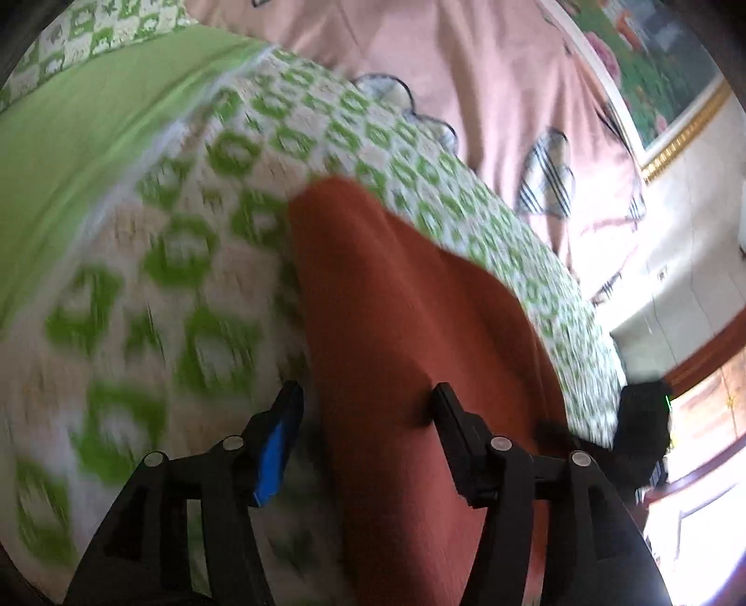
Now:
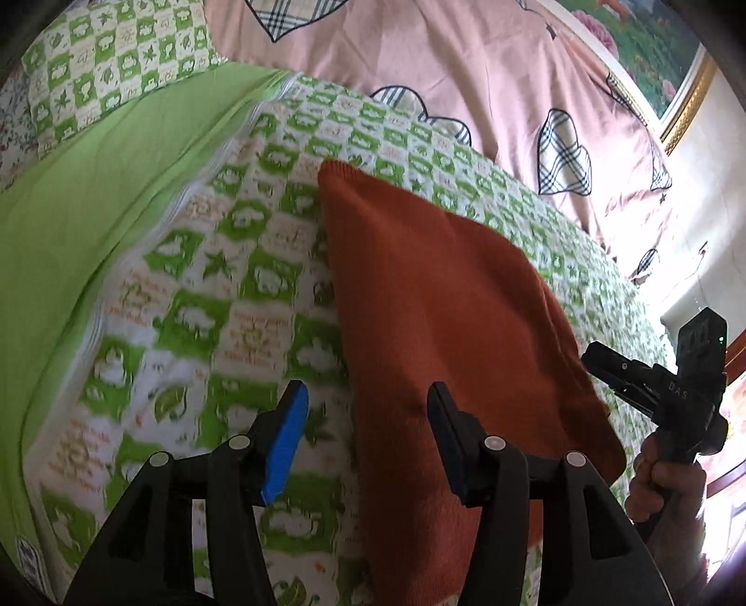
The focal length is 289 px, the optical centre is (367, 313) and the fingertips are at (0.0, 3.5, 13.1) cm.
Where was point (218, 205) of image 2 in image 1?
[145, 224]
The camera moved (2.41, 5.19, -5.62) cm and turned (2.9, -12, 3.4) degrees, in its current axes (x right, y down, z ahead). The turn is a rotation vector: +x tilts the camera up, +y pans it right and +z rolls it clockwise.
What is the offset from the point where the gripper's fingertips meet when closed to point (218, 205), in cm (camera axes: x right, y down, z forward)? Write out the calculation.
In image 1: (145, 224)
Lens distortion: too large to triangulate
Estimated depth: about 20.3 cm
Right of the camera: about -12.2 cm
Down from the camera: about -8.9 cm
Offset = (right, down, depth) - fingertips = (-12.2, -8.9, 20.3) - (0.0, 3.5, 13.1) = (-12.2, -12.4, 7.2) cm
Between the fingers? no
